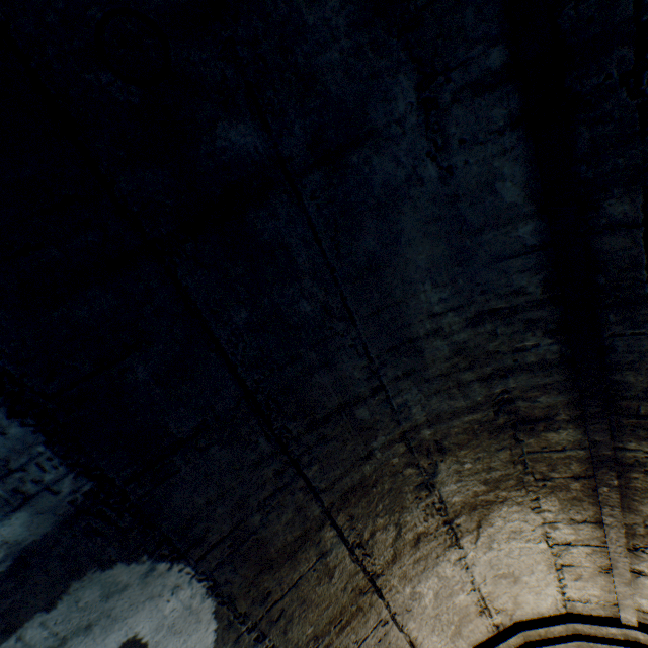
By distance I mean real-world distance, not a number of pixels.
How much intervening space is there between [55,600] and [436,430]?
3.22ft

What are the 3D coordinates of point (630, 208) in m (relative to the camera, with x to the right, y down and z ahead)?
(0.60, -0.23, 0.64)

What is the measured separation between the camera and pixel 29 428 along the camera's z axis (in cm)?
60

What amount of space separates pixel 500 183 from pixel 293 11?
532 mm

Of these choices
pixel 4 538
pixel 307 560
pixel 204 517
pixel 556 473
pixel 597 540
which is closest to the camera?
pixel 4 538

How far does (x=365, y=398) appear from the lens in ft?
3.01

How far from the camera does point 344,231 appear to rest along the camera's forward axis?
767mm

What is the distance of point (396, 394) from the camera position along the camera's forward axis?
94 cm

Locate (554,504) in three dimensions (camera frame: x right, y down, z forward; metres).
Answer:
(0.79, 0.62, 1.11)

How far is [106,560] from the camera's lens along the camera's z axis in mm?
685

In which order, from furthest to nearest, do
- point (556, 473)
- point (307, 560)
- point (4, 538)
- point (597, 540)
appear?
point (597, 540), point (556, 473), point (307, 560), point (4, 538)

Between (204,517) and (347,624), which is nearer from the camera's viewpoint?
(204,517)

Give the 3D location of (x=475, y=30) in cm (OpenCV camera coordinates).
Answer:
(28, -54, 59)

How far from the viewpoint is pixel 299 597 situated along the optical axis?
37.7 inches

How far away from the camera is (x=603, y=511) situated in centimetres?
104

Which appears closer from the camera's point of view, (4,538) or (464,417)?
(4,538)

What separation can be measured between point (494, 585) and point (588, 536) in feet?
1.43

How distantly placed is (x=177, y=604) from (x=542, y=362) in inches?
43.2

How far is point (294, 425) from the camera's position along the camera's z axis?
0.86 metres

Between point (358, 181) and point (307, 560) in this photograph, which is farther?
point (307, 560)

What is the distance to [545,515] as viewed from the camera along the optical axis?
1.14 m

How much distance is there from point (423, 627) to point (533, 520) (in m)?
0.60

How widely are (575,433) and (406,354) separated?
1.84 ft
